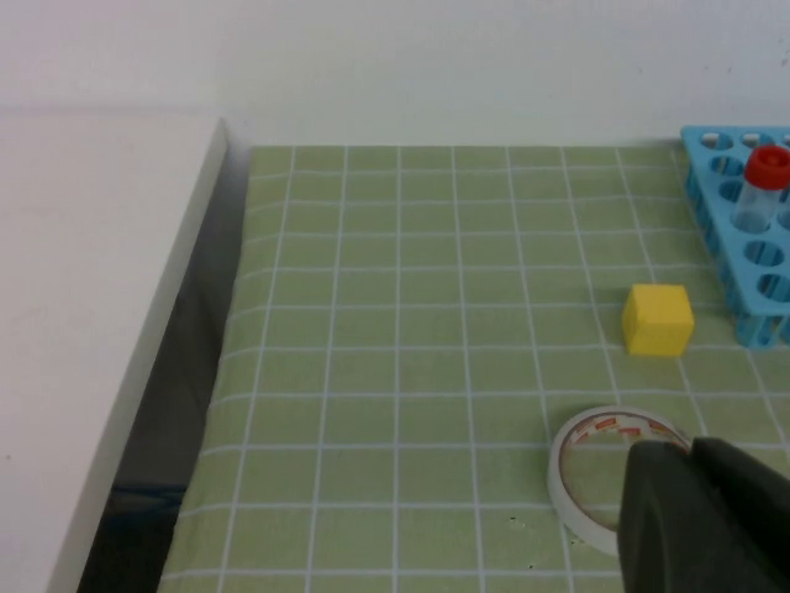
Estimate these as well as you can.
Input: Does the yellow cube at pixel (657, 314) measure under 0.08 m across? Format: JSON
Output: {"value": true}
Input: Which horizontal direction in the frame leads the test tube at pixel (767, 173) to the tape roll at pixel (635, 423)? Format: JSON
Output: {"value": "left"}
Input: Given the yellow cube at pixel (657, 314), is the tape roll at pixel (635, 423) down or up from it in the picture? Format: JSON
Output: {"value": "down"}
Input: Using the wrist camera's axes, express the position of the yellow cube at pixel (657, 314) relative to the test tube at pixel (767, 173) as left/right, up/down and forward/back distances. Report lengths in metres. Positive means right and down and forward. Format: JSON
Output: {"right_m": -0.075, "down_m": 0.099, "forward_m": 0.003}
